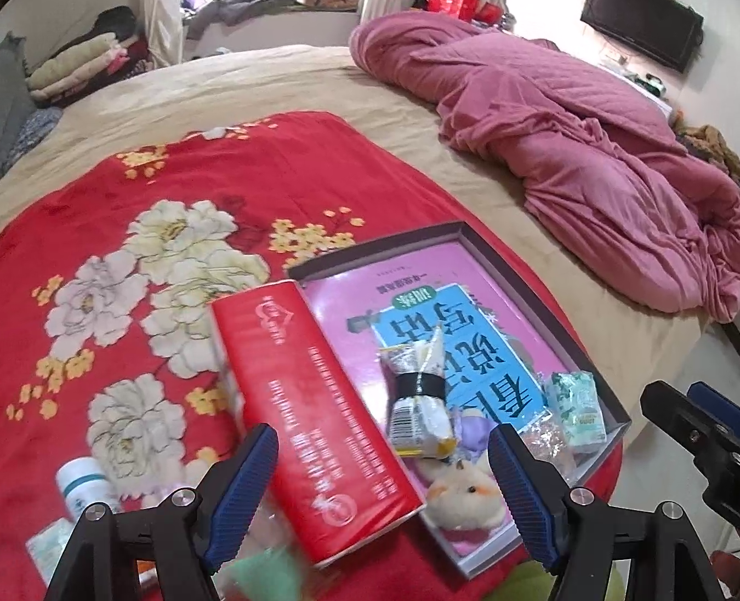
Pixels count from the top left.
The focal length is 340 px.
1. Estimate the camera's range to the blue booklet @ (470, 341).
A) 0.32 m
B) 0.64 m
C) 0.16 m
A)
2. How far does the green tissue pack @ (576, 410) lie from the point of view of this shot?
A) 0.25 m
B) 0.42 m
A)
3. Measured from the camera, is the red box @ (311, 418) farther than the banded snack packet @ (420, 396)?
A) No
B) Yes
A)
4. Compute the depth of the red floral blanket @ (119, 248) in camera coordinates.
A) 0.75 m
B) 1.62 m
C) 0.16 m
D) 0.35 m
D)
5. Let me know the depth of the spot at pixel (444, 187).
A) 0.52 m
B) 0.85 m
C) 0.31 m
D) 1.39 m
A)
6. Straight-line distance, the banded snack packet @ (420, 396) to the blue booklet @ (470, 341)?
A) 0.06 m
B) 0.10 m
B)
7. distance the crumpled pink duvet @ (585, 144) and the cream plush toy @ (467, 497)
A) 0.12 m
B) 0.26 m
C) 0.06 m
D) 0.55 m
D)
